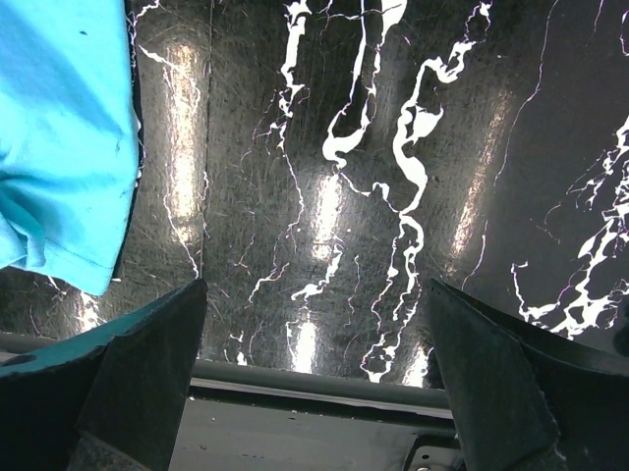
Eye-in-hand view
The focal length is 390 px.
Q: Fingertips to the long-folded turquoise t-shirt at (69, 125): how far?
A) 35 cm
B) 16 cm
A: B)
